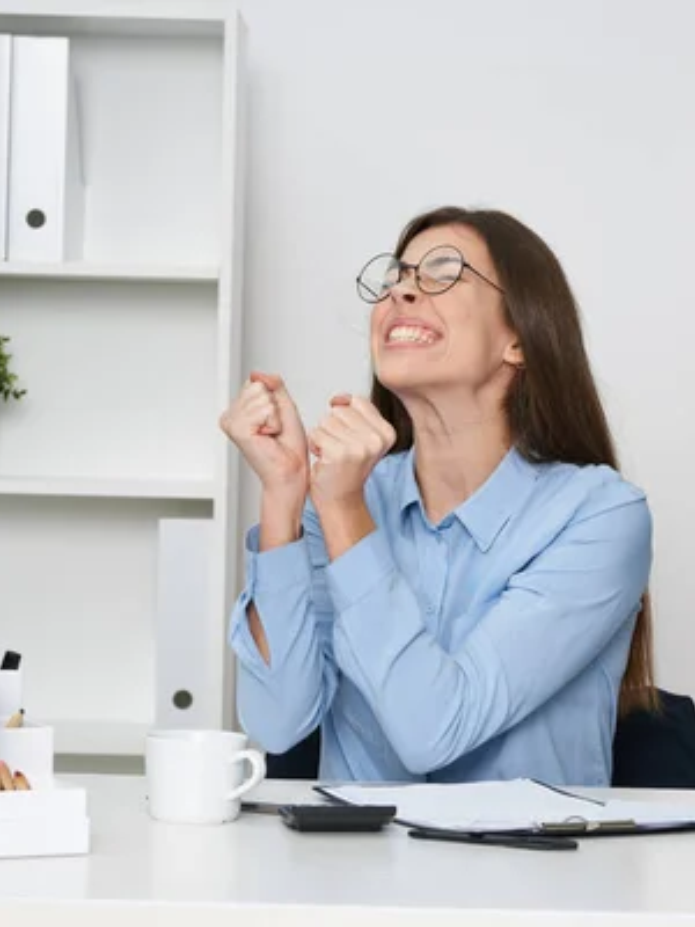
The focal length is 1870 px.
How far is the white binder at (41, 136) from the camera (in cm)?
316.6
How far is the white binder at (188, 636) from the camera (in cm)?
314.1
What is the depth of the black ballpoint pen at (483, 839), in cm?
146.7
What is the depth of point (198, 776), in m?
1.518
